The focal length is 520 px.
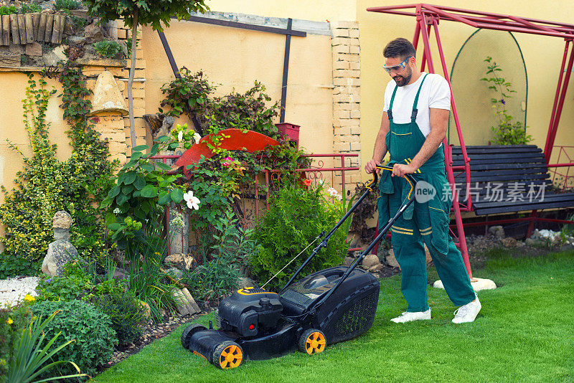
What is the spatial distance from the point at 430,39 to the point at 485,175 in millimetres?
2117

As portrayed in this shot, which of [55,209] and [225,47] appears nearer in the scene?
[55,209]

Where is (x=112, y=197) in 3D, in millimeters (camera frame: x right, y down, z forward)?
(-1347, 47, 3992)

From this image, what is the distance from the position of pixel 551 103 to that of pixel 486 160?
2716 mm

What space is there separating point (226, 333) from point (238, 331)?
222 mm

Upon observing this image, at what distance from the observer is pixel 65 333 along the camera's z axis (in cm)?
299

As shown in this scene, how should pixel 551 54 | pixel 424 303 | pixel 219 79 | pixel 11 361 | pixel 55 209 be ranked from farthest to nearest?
1. pixel 551 54
2. pixel 219 79
3. pixel 55 209
4. pixel 424 303
5. pixel 11 361

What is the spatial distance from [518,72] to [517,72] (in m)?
0.02

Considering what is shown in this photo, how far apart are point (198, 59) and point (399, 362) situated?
4.22 meters

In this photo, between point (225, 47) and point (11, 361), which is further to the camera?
point (225, 47)

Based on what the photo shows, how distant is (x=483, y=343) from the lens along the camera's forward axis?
3.52 meters

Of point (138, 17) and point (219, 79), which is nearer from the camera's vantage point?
point (138, 17)

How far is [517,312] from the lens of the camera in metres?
4.20

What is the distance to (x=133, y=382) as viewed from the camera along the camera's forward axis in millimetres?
2980

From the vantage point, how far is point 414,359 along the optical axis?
3.27 meters

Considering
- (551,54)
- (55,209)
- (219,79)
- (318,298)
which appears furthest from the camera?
(551,54)

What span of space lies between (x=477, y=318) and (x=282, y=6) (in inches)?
178

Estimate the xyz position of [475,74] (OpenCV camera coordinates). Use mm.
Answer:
(2868, -1787, 7883)

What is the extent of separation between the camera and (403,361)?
325 centimetres

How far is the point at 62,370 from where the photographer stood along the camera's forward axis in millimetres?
2926

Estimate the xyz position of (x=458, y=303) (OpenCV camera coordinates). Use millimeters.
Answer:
(1337, 877, 4043)

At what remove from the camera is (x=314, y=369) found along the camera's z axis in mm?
3113

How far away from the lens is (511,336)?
3615 millimetres
